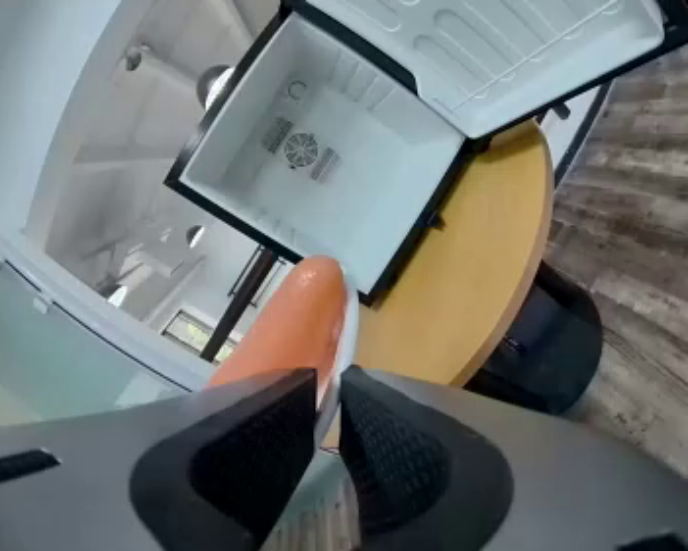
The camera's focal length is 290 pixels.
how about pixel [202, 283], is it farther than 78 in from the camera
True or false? true
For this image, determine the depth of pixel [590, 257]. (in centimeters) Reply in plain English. Pixel [590, 257] sits 92.6 cm from the camera.
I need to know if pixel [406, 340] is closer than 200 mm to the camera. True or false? false
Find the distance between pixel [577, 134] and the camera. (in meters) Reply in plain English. Looking through the camera, pixel [577, 134] is about 1.148 m away.
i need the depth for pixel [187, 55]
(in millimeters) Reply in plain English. From the viewpoint of this photo, pixel [187, 55] is 2857 mm away.
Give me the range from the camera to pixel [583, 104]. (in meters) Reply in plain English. The distance between the lens and pixel [583, 104] is 1.123 m.
